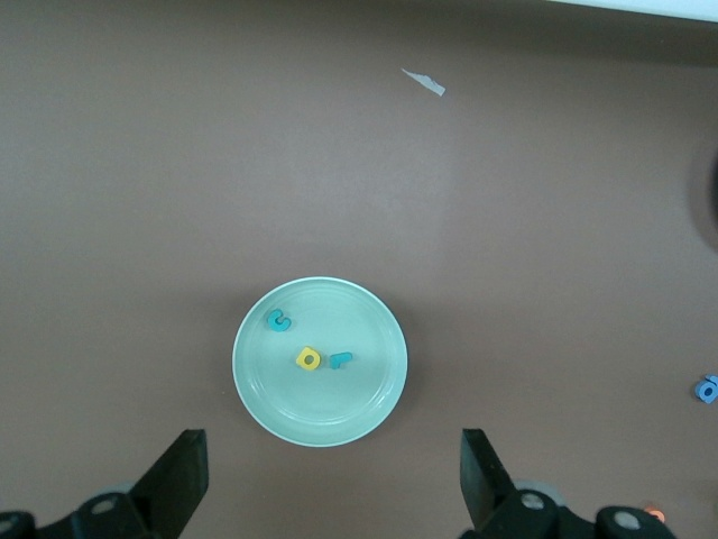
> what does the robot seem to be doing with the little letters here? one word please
sorting
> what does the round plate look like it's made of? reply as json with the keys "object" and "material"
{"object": "plate", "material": "plastic"}
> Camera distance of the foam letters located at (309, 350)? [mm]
508 mm.
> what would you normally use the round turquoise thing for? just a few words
serving food
